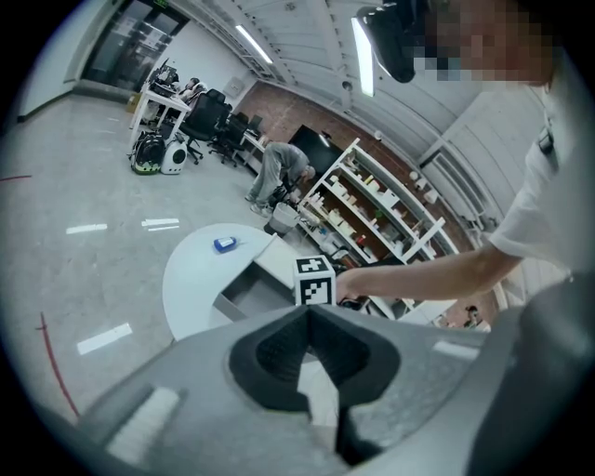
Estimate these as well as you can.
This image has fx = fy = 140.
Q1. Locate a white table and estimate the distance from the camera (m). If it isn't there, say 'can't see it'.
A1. (201, 271), 0.26 metres

